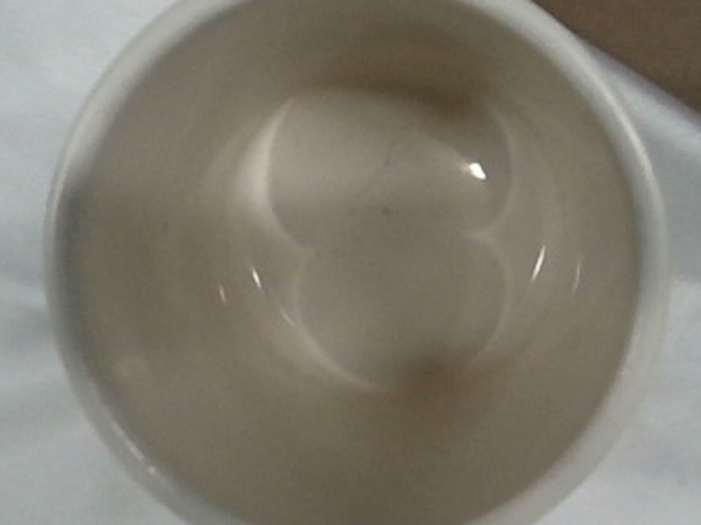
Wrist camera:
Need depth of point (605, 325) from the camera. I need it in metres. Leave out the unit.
0.151
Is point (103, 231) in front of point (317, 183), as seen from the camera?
Yes.
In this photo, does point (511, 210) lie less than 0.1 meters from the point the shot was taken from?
No.
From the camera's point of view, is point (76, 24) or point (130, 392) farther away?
point (76, 24)
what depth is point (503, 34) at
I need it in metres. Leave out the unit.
0.136
